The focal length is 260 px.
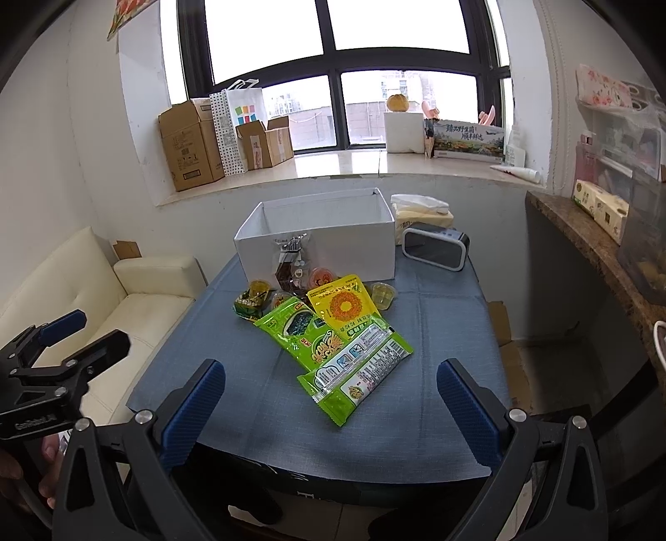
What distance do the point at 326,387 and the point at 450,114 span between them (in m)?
1.27

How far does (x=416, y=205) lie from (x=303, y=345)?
38.5cm

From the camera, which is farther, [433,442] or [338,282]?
[338,282]

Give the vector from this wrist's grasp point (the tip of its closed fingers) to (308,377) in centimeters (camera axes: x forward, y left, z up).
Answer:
(17.1, 2.5, -7.4)

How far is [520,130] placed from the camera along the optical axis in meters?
0.59

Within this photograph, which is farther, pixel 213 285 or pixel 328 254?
pixel 213 285

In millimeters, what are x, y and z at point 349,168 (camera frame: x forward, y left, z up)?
(752, -70, 378)

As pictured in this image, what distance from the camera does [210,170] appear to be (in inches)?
35.81

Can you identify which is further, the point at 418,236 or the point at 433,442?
the point at 418,236

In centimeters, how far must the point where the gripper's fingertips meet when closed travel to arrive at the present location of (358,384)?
18.9

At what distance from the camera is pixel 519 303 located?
0.79 meters

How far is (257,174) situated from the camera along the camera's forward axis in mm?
886

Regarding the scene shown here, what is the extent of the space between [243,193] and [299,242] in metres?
0.48

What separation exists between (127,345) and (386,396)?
283 mm

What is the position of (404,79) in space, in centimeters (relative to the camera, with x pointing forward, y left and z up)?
(85.8, -35.5, 96.7)

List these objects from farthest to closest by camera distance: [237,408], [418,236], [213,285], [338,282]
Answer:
[213,285] → [418,236] → [338,282] → [237,408]

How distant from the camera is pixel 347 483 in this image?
0.735ft

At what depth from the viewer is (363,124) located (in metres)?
1.05

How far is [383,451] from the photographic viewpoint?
239mm

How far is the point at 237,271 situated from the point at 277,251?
0.602ft

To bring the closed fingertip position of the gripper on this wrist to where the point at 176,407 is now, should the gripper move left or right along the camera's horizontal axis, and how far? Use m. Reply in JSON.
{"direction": "left", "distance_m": 0.056}

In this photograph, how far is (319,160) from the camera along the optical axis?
94.0 centimetres

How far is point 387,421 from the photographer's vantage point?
26.7 cm

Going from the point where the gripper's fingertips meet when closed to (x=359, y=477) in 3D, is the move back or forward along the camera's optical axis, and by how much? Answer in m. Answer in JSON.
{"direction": "forward", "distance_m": 0.089}

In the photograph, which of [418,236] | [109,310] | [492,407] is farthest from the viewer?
[109,310]

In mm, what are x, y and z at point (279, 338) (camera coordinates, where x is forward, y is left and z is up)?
(344, 67, -71)

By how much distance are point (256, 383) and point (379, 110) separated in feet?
4.03
